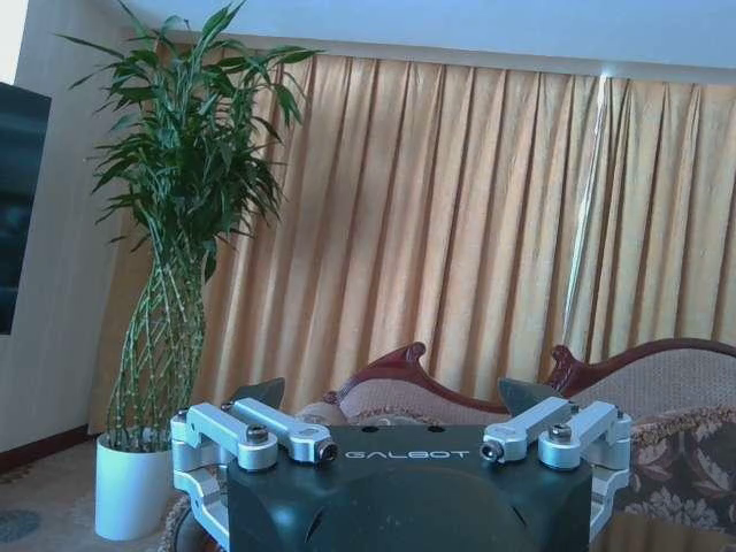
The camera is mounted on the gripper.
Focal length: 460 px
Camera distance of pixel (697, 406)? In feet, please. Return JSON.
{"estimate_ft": 5.0}

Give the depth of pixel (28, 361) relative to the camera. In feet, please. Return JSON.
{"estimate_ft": 7.1}

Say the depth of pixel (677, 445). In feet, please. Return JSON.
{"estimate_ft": 4.7}

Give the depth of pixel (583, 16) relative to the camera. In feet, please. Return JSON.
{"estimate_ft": 5.8}

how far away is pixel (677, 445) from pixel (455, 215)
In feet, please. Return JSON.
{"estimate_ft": 4.6}

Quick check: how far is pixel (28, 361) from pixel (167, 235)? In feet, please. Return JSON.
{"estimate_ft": 3.5}

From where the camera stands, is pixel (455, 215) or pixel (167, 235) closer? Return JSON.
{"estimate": "pixel (167, 235)"}

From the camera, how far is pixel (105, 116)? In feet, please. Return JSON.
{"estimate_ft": 7.8}

